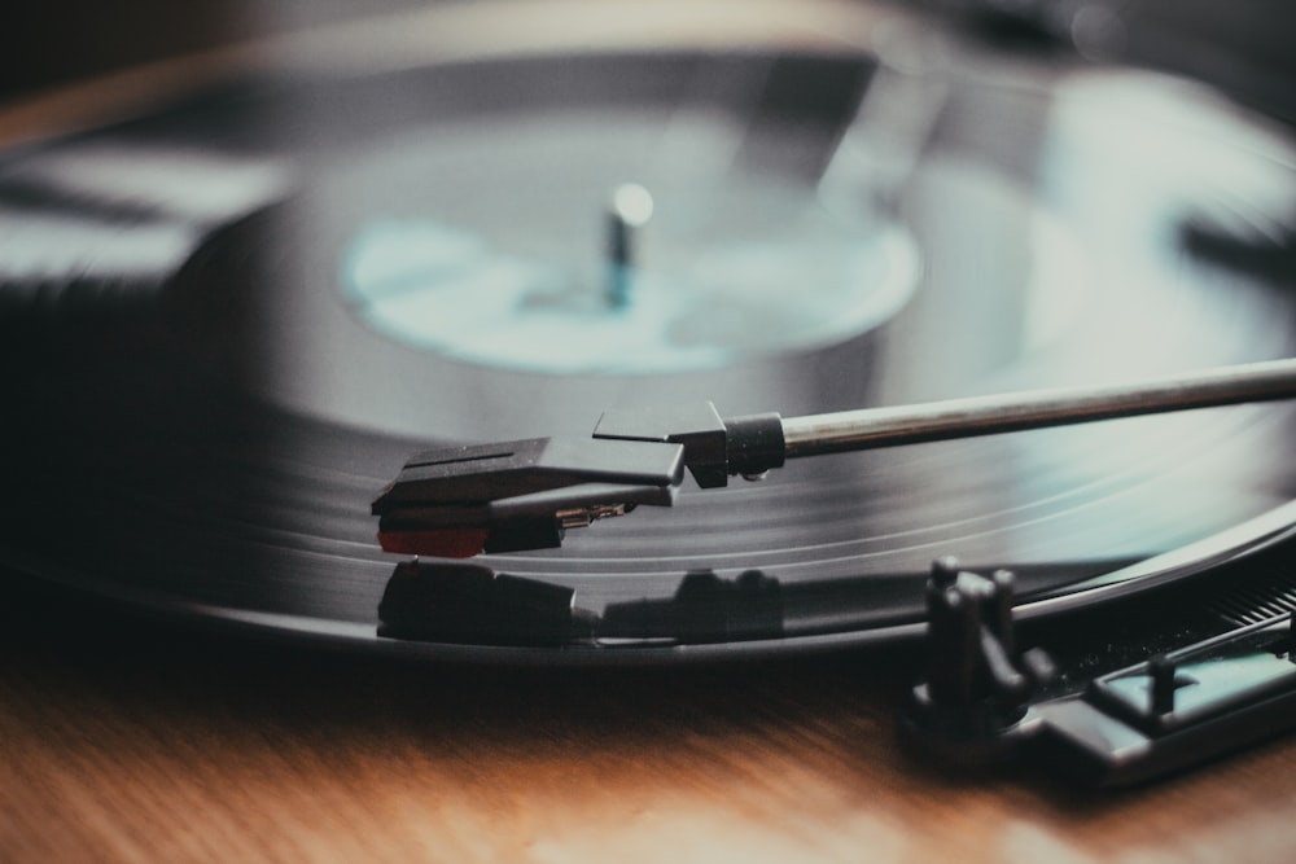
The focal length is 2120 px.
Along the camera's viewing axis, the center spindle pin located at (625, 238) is 34 cm out.
